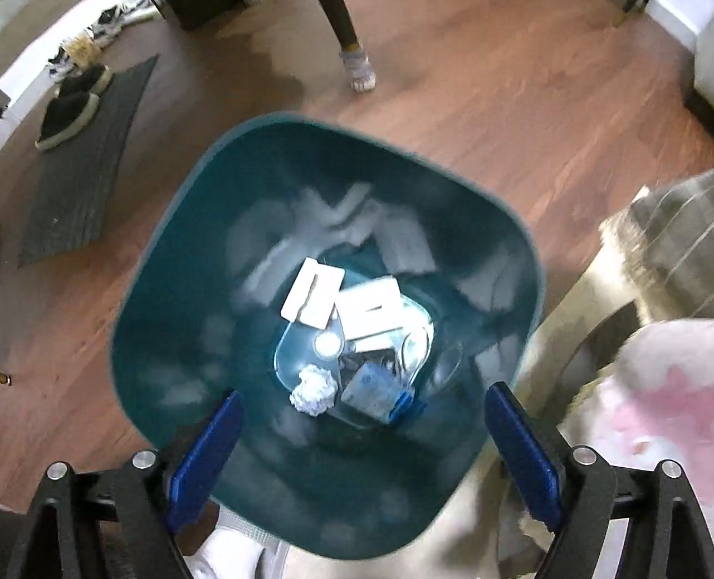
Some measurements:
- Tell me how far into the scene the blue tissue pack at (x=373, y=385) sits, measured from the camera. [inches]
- 15.6 in
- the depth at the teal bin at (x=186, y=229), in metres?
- 0.211 m
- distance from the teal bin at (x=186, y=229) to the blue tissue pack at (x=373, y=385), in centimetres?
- 27.8 cm
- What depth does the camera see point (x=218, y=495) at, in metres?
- 0.152 m
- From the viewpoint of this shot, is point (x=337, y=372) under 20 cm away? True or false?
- false
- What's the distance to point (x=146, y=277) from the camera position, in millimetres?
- 193 mm
